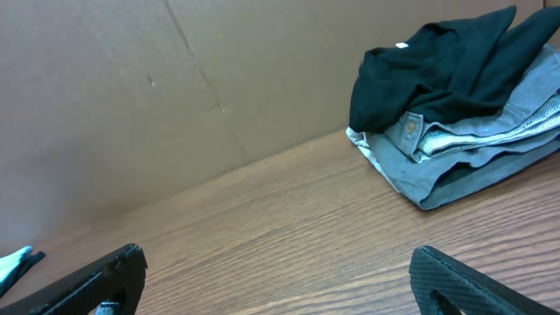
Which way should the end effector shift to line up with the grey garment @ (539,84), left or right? Right.
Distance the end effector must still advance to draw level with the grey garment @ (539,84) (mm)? Around 246 mm.
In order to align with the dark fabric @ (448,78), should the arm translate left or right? Right.
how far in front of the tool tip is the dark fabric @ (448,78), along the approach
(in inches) Around 11.9 in.
